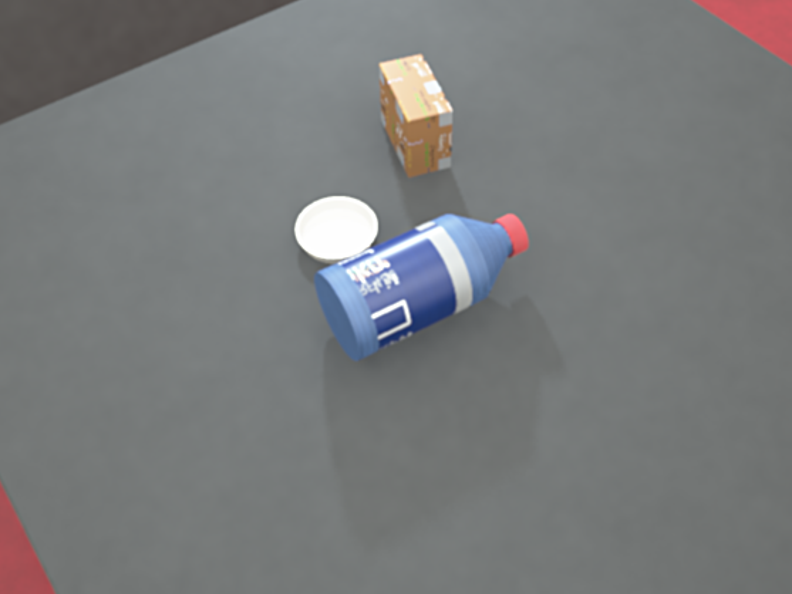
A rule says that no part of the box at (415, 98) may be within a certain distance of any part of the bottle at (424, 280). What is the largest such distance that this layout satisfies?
8.8cm
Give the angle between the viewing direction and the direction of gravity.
37°
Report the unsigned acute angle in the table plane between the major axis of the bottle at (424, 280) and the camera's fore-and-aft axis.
62°
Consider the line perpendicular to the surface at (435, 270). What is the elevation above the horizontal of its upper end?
56°
